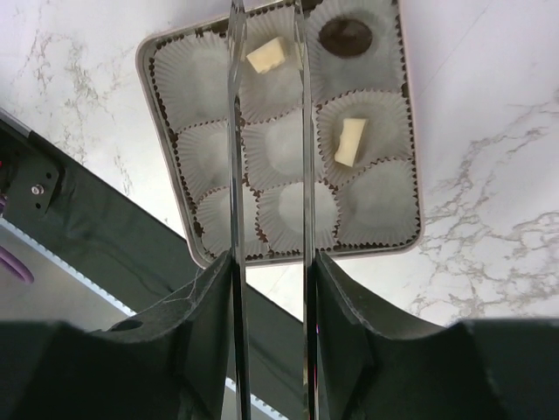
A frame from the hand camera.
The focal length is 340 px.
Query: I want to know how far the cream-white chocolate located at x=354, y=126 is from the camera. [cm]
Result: About 25.0 centimeters from the camera.
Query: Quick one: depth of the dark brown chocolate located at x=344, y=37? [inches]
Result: Maybe 9.3 inches.
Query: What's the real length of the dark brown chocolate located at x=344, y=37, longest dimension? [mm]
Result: 37 millimeters.
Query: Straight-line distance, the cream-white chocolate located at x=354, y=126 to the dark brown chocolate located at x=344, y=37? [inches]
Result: ~2.4 inches
